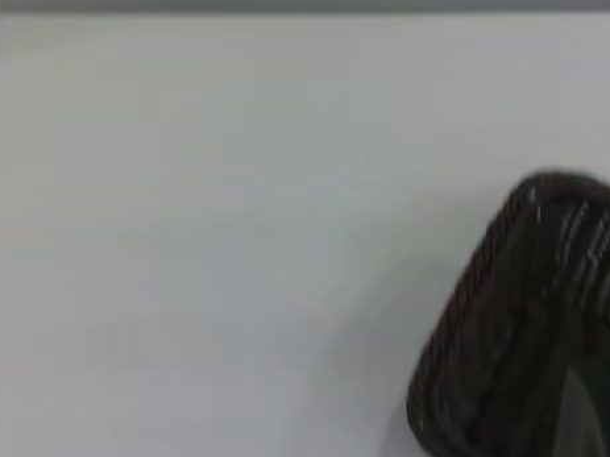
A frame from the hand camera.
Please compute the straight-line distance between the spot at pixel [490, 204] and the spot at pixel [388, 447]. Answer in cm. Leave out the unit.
20.0

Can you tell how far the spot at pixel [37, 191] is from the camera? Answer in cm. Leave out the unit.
60.2

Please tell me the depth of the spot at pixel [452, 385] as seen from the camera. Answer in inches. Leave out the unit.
17.5

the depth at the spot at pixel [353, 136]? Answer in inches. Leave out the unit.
24.8

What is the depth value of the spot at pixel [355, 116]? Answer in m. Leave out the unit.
0.641

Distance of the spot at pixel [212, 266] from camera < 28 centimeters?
no

